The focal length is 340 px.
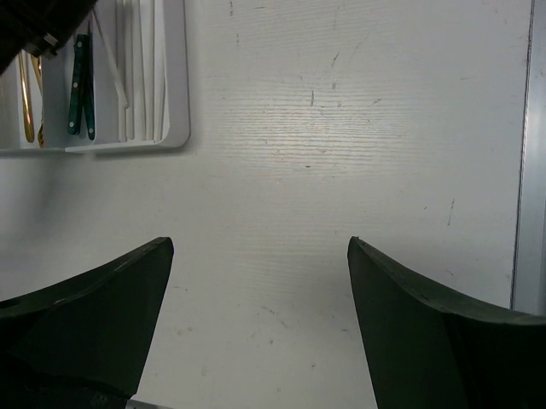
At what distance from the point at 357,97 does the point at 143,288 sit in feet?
0.92

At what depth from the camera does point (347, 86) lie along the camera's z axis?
12.94 inches

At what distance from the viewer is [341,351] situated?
351mm

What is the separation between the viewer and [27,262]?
45.7 centimetres

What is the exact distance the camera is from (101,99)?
374 mm

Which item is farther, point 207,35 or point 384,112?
point 207,35

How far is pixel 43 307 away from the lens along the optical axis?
73 millimetres

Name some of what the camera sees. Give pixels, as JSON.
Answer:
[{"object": "metal rail", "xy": [533, 153]}]

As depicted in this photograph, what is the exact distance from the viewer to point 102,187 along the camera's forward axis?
1.361 ft

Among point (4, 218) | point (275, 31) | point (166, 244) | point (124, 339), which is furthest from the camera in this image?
point (4, 218)

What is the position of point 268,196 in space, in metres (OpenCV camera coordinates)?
(-0.005, -0.014, 0.359)

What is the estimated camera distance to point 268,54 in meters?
0.35

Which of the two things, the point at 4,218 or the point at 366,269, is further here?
the point at 4,218

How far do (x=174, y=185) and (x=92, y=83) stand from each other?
6.08 inches

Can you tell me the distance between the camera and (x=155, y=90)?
1.250 ft

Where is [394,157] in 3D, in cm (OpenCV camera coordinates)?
(11.7, -5.1, 32.2)

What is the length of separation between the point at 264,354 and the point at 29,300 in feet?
1.09
